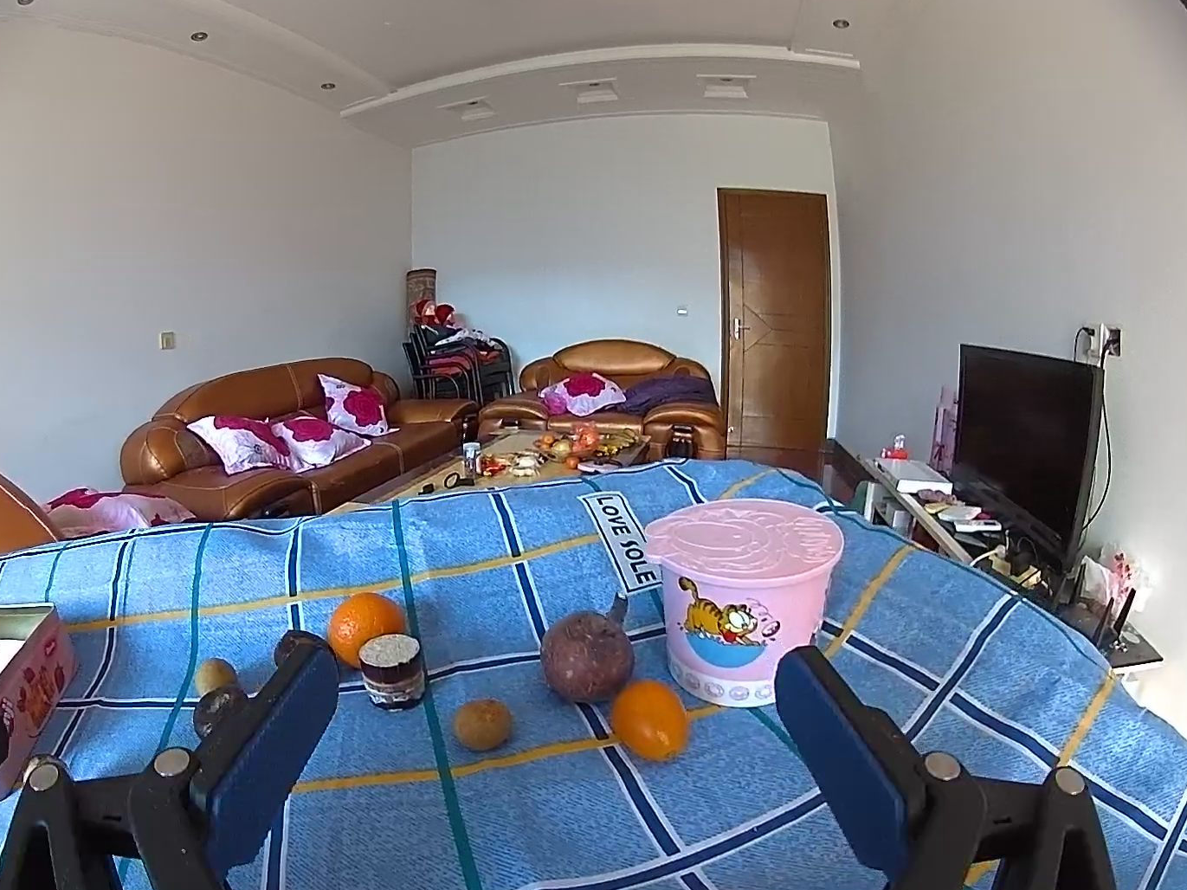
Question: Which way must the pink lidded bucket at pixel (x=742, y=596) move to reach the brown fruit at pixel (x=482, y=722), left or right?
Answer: Left

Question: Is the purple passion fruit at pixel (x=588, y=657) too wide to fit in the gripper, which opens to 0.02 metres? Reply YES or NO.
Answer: YES

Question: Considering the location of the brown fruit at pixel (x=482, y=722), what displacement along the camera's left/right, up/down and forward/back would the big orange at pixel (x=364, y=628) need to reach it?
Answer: 0.073 metres to the right, 0.030 metres down, 0.050 metres back

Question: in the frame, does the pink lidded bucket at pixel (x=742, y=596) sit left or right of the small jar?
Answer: Right

